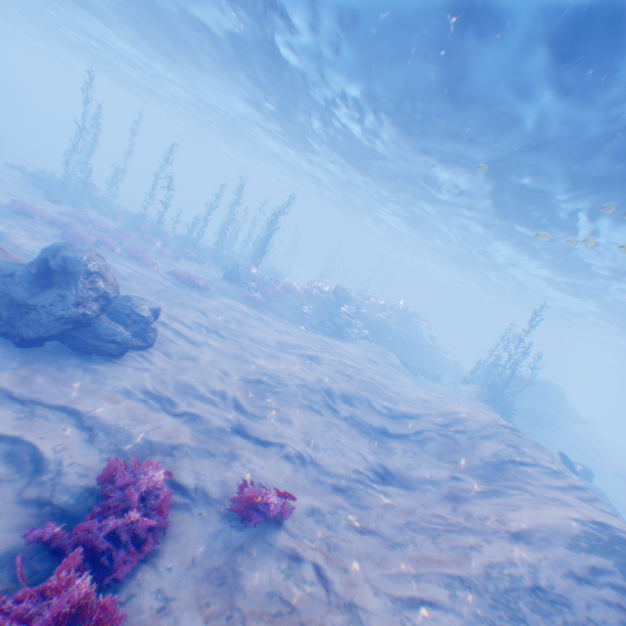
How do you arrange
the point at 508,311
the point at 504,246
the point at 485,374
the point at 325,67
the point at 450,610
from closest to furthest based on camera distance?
the point at 450,610 < the point at 325,67 < the point at 485,374 < the point at 504,246 < the point at 508,311

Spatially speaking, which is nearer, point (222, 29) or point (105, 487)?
point (105, 487)

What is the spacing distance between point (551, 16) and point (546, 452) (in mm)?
11641

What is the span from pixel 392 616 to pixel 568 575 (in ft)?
10.3

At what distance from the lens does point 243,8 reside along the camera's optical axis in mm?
13133

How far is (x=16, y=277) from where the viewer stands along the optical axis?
7.92 m

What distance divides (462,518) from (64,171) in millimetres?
45817

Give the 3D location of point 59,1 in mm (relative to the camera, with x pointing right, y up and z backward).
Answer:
(-19285, 23670, -23781)

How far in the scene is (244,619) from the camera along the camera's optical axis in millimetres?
4152

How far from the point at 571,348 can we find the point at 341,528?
3572 inches

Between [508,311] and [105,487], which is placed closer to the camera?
[105,487]

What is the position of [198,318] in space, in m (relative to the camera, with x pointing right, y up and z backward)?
(-5.32, -0.25, -14.48)

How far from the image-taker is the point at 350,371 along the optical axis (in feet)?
46.6

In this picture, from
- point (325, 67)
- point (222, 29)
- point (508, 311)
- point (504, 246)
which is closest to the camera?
point (325, 67)

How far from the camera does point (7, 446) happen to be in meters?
5.33

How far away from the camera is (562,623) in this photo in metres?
4.59

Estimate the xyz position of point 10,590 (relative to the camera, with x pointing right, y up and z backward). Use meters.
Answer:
(-3.69, -3.38, -3.81)

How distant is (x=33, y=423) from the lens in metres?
5.93

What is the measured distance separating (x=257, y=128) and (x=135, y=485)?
105 ft

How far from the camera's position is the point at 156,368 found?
9352mm

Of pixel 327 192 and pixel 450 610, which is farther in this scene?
pixel 327 192

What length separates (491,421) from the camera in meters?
11.0

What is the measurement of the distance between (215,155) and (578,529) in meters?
73.8
